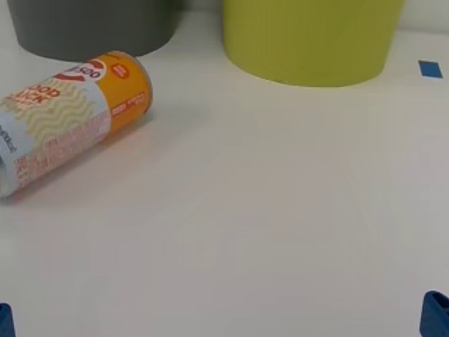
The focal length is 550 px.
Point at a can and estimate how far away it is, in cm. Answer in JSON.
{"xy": [9, 145], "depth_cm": 30.8}
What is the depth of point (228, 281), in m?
0.286
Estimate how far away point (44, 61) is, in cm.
51.0
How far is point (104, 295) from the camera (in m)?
0.274
